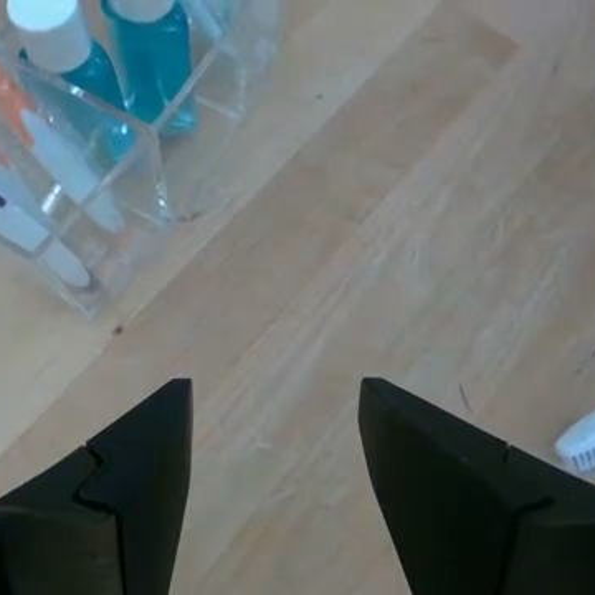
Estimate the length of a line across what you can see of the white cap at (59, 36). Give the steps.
Actual span ≈ 2.2 cm
Opposite edges: (20, 36), (90, 36)
Span in pixels = 90 − 20 = 70 px
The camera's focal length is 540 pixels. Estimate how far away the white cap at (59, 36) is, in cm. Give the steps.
Distance from the camera = focal length × actual span / span in pixels = 540 × 2.2 / 70 = 17.0 cm
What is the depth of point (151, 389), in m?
0.23
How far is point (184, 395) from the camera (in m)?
0.10
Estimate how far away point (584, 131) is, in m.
0.27
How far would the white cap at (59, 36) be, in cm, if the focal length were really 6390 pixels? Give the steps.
Distance from the camera = focal length × actual span / span in pixels = 6390 × 2.2 / 70 = 200.8 cm
